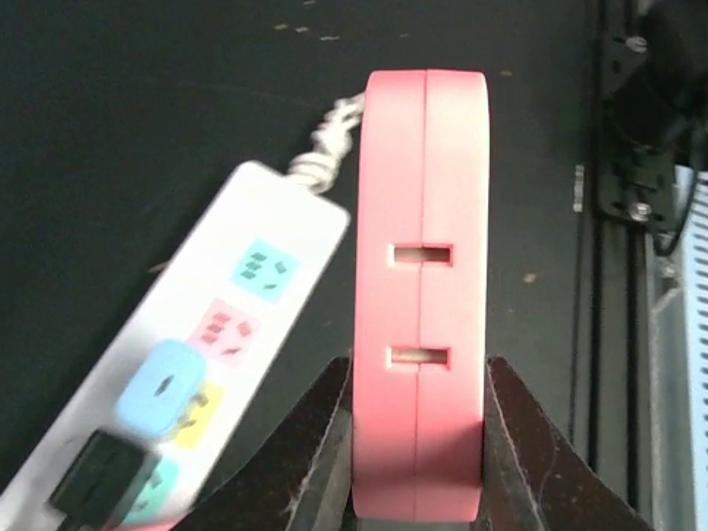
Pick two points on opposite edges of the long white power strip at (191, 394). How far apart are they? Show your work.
True size ≈ 7.9 cm
Endpoints: (115, 339), (235, 426)
Size in the image = √((235 − 115)² + (426 − 339)²) = 148 px
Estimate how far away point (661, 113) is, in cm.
43.8
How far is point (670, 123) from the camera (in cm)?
44.1
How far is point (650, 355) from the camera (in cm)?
41.8
